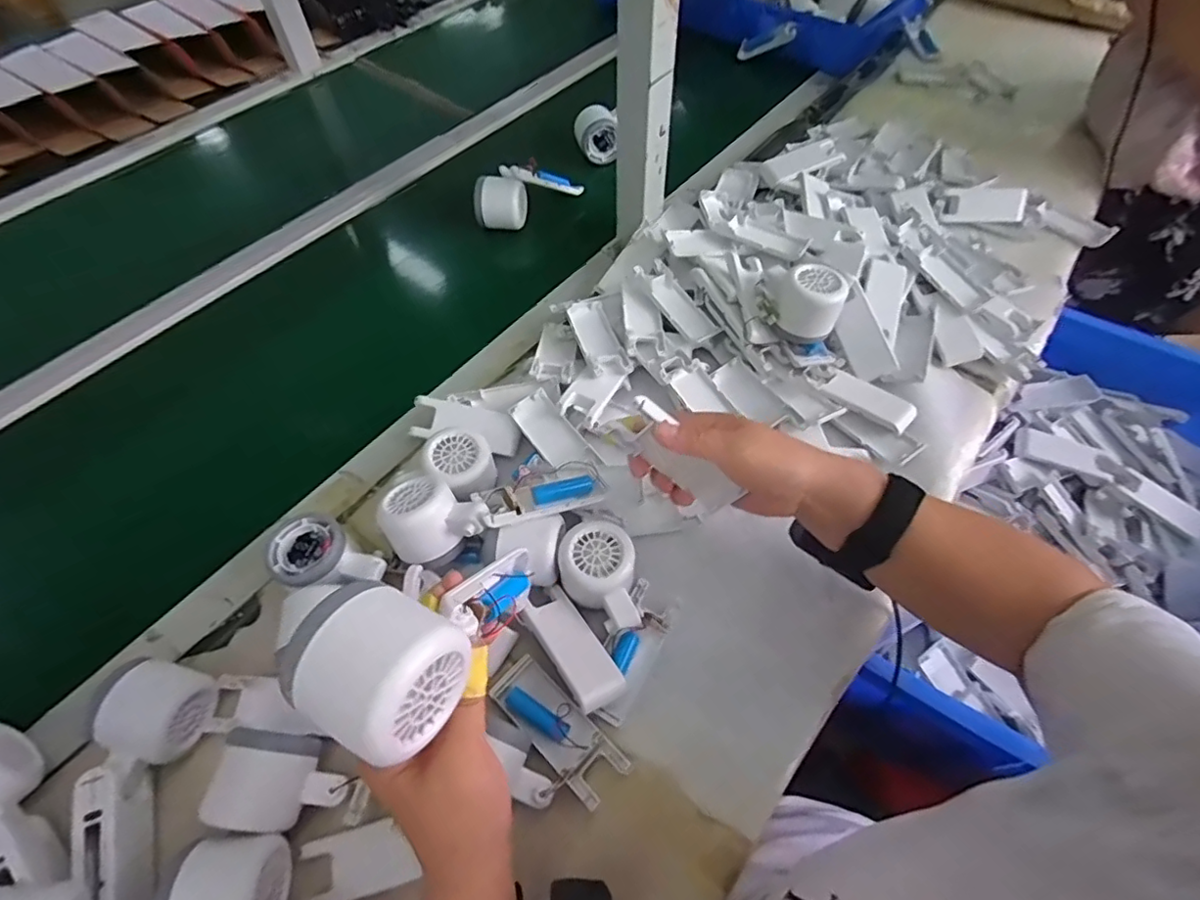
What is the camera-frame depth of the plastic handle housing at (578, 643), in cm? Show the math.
Edges: (529, 603), (601, 707)
True span across the line of sight: about 9.5 cm
Apparent span = sqrt((601 - 529)^2 + (707 - 603)^2) = 126 px
Focal length: about 580 px
Distance from the camera = focal length * true span / apparent span = 580 * 9.5 / 126 = 43.7 cm
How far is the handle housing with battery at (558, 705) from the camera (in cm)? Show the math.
Edges: (490, 689), (599, 804)
True span across the line of sight: about 11.4 cm
Apparent span = sqrt((599 - 490)^2 + (804 - 689)^2) = 158 px
Distance from the camera = focal length * true span / apparent span = 580 * 11.4 / 158 = 41.8 cm
